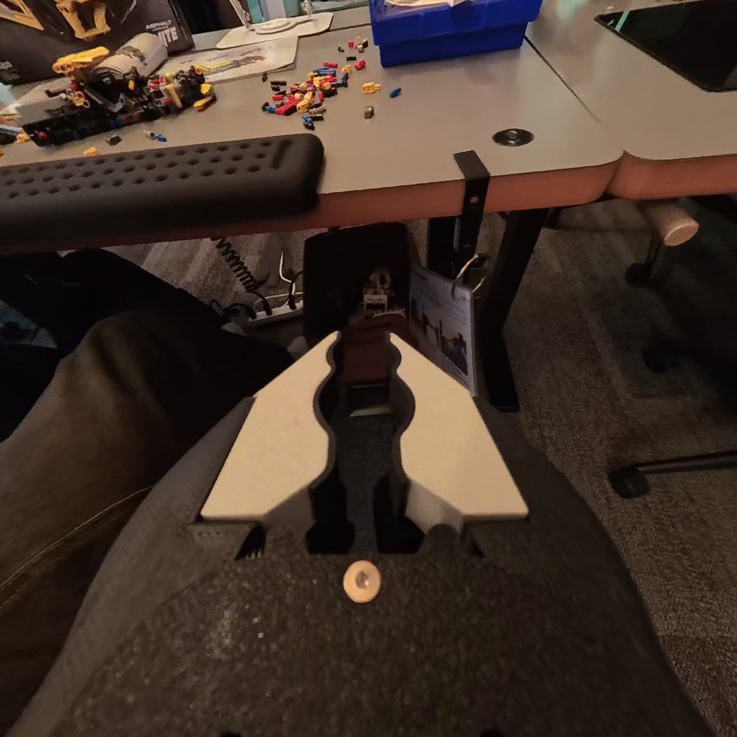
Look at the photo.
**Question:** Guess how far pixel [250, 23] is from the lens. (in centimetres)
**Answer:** The camera is separated from pixel [250, 23] by 66.7 centimetres.

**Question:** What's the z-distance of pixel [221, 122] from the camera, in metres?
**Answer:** In camera coordinates, pixel [221, 122] has a depth of 0.387 metres.

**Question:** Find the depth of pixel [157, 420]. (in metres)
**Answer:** The camera sees pixel [157, 420] at a depth of 0.287 metres.

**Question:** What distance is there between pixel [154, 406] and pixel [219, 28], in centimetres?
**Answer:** The segment joining pixel [154, 406] and pixel [219, 28] has a length of 207.0 centimetres.

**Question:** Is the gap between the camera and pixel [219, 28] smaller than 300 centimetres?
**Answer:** Yes

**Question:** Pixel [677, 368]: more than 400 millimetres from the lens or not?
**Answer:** Yes

